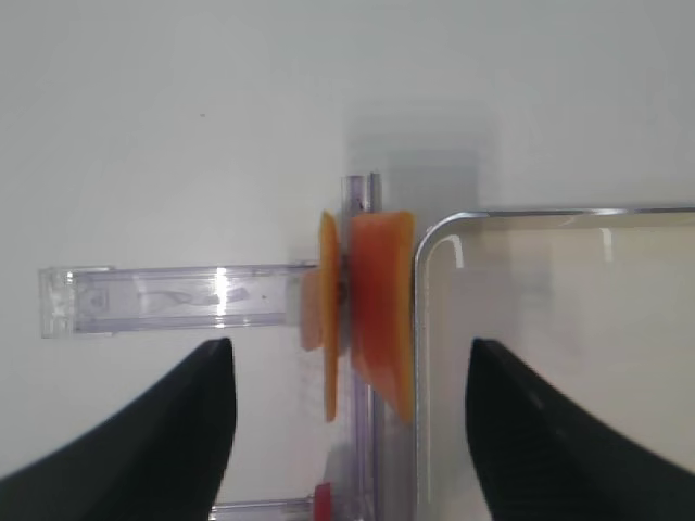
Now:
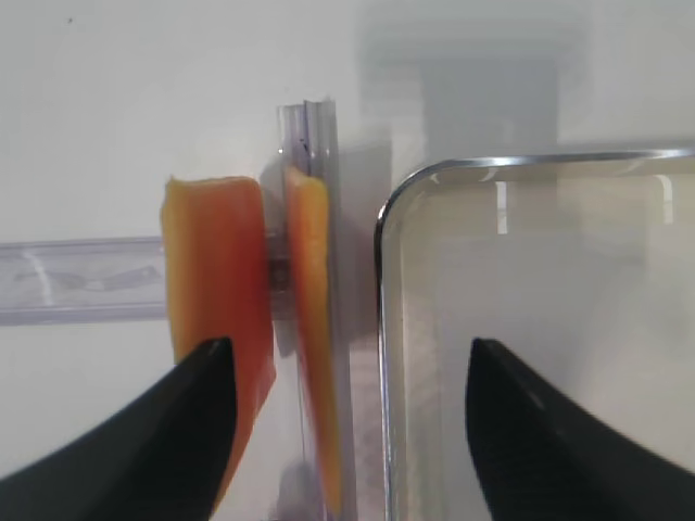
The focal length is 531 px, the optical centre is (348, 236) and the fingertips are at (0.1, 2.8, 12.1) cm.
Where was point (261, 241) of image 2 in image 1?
[336, 268]
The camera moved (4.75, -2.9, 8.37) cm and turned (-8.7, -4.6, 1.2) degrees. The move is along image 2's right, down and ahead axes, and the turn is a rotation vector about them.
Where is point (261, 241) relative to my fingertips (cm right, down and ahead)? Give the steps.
Same point in image 1: (336, 268)
Lens distortion: small
Without the rotation = (336, 268) rotated by (8.7, 4.6, -1.2) degrees = (379, 187)
Parallax in x = 379 − 261 = 118 px
Pixels from centre = 379 − 348 = 31 px
Depth = (focal length × move right − pixels from centre × move ahead) ÷ parallax = (531 × 4.75 − 31 × 8.37) ÷ 118 = (2522.25 − 259.47) ÷ 118 = 2262.78 ÷ 118 = 19.2 cm
Right of the camera = (x − centre x) × depth ÷ focal length = (261 − 348) × 19.2 ÷ 531 = -3.1 cm
Down from the camera = (y − centre y) × depth ÷ focal length = (241 − 236) × 19.2 ÷ 531 = 0.2 cm
From the fingertips = (right, down, depth) − fingertips = (-3.1, 0.2, 19.2) − (0.1, 2.8, 12.1) = (-3.2, -2.6, 7.1) cm
Would the fingertips close on that exact spot? no
